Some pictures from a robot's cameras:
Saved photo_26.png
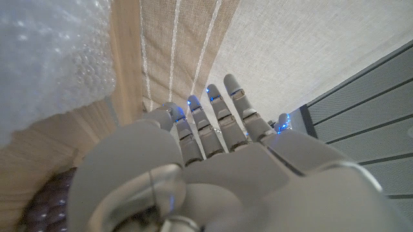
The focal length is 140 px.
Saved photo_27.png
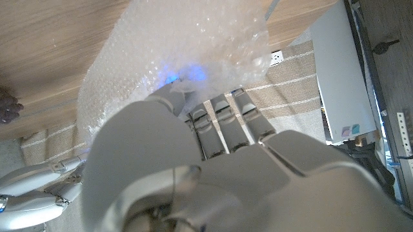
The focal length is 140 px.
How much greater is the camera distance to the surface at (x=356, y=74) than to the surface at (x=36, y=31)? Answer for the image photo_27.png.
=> By about 111.3 cm.
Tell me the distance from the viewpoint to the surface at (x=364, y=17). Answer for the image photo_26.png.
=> Its depth is about 40.0 cm.
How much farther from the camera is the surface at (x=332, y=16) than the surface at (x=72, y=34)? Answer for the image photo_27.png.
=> It's 106.7 cm farther away.
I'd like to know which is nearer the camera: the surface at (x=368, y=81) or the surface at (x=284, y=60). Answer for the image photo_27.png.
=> It looks like the surface at (x=284, y=60) is nearer.
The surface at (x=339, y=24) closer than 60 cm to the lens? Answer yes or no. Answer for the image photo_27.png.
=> No
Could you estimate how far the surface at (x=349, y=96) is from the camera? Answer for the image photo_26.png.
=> 116.2 cm.
